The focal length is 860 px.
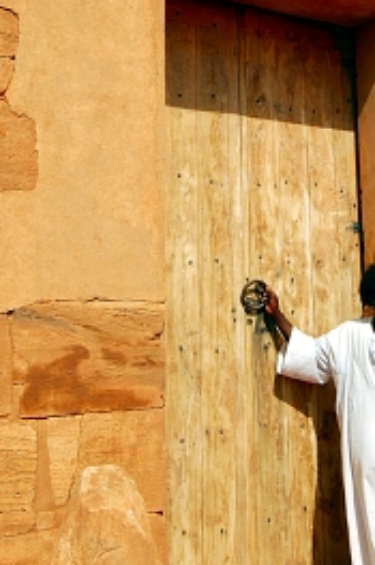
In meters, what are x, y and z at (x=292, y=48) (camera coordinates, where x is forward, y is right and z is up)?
(4.02, 0.51, 1.13)

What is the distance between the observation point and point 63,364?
286 cm

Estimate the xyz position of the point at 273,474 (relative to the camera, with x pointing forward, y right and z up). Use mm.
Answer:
(3802, 371, -808)

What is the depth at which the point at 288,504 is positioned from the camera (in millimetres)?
3842

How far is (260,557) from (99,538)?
1.29 m

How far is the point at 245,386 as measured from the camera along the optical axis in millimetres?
3727

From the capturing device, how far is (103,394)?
9.58 feet

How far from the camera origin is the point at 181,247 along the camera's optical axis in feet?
11.9

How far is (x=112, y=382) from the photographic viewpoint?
2.93 m

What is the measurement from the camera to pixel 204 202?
369 centimetres

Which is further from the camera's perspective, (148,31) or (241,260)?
(241,260)

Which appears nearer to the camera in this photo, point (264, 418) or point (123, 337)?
point (123, 337)

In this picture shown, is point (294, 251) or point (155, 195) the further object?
point (294, 251)

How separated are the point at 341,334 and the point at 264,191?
2.38 ft

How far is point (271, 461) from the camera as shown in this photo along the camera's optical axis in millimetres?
3797

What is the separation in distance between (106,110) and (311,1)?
137cm

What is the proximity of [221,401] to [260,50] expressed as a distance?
161 cm

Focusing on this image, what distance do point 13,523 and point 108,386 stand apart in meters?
0.50

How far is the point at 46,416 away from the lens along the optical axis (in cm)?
284

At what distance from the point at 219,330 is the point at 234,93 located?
1.07 metres

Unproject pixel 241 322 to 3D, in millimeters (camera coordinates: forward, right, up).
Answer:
(3733, 232, -164)
